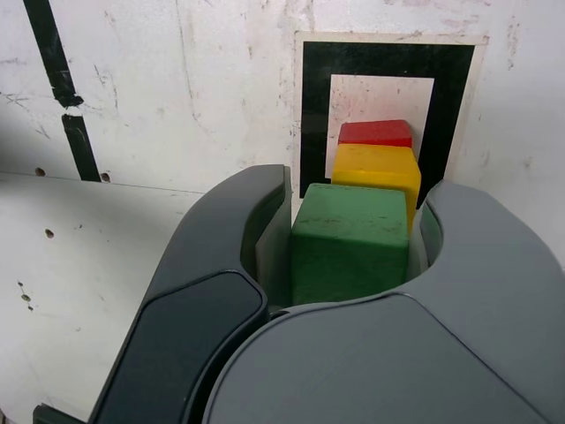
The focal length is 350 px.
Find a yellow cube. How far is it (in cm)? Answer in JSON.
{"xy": [365, 165], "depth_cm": 15.9}
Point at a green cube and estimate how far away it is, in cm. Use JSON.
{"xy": [356, 252], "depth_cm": 11.0}
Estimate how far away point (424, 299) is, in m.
0.06
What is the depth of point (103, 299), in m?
0.36
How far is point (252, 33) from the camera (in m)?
0.21
